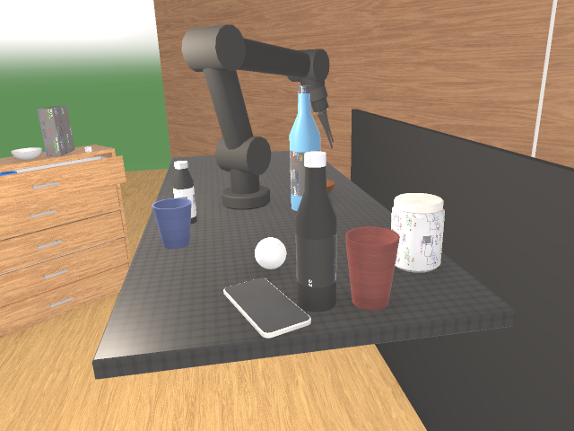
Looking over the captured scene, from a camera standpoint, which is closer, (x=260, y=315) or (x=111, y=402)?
(x=260, y=315)

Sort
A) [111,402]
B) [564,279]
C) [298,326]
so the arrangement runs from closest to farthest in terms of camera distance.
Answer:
[298,326] → [564,279] → [111,402]

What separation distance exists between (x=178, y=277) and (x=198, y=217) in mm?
333

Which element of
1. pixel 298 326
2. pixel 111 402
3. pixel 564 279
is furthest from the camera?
pixel 111 402

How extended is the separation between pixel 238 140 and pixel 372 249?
590 mm

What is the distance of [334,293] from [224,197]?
572 millimetres

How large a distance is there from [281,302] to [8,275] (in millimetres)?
1788

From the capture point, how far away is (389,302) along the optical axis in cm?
68.8

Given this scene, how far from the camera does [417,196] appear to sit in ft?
2.608

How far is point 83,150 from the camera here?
221.3cm

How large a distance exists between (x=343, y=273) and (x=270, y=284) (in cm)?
13.6

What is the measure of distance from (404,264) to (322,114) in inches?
31.09

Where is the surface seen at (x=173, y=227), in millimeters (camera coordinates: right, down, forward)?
(-226, 24, 898)

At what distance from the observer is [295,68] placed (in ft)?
4.308

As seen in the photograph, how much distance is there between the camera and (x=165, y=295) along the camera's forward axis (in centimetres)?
73.0

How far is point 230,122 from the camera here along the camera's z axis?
3.570 feet

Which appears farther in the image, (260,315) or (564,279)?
(564,279)

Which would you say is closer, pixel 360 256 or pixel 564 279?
pixel 360 256

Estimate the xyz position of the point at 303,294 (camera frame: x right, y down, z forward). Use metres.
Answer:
(0.025, 0.116, 0.667)

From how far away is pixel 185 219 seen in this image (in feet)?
2.972

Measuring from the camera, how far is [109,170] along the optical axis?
211.5 centimetres

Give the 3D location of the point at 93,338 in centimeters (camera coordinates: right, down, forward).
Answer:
(-85.6, 54.6, 199.8)

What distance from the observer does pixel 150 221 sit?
3.583 ft
